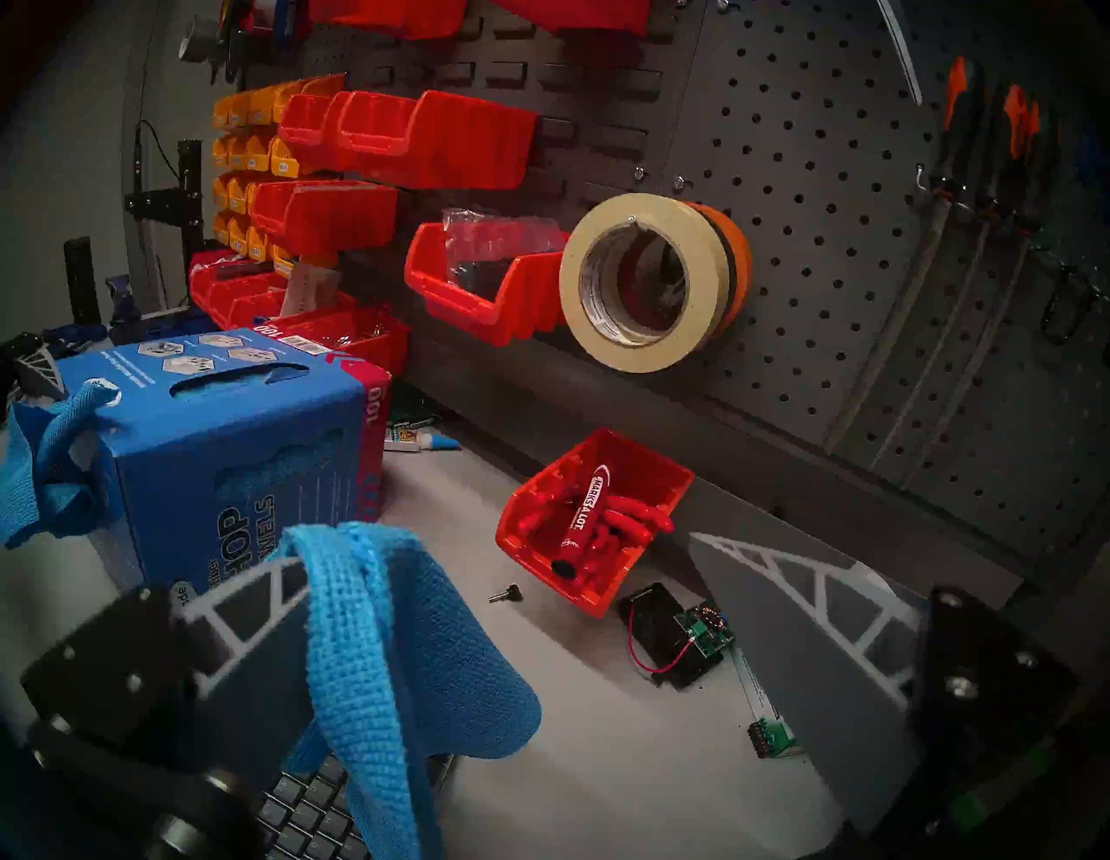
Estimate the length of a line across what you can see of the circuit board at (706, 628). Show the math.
Real size ≈ 4.7 cm
Endpoints: (692, 608), (722, 649)
Size in the image = √((722 - 692)² + (649 - 608)²) = 51 px
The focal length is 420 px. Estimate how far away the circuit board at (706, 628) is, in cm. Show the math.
Distance from the camera = focal length × real size / size in the image = 420 × 4.7 / 51 = 38.7 cm
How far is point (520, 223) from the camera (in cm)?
35.2
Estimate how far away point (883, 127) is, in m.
0.239
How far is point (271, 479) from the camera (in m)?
0.310
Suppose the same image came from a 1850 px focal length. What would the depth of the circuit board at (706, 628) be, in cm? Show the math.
Distance from the camera = focal length × real size / size in the image = 1850 × 4.7 / 51 = 170.5 cm
